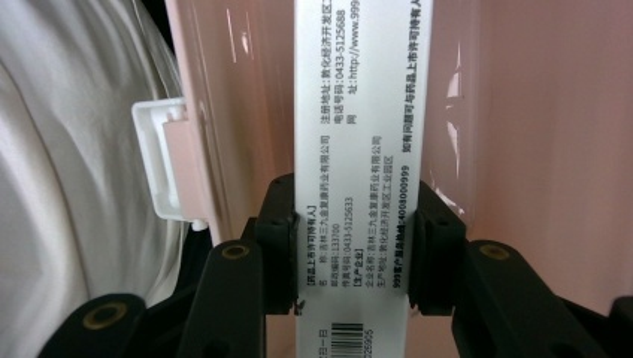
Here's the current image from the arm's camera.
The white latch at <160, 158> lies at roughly 12.6 cm from the camera.
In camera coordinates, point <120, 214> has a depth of 23.2 cm.
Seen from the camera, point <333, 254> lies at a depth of 7.9 cm.
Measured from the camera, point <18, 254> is 18.9 cm away.
